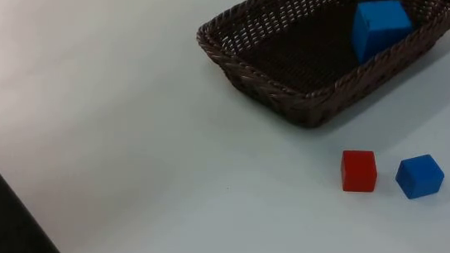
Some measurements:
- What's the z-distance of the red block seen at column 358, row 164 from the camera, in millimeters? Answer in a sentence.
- The camera sees the red block seen at column 358, row 164 at a depth of 479 millimeters.
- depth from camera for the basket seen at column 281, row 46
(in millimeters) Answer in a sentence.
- The camera is separated from the basket seen at column 281, row 46 by 636 millimeters.
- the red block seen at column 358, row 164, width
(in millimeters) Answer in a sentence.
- The red block seen at column 358, row 164 has a width of 31 millimeters.
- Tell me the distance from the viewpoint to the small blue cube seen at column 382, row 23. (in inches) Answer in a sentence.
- Along the camera's viewing axis, the small blue cube seen at column 382, row 23 is 22.1 inches out.
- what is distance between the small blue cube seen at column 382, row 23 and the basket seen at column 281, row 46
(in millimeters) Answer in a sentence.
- The small blue cube seen at column 382, row 23 and the basket seen at column 281, row 46 sit about 126 millimeters from each other.
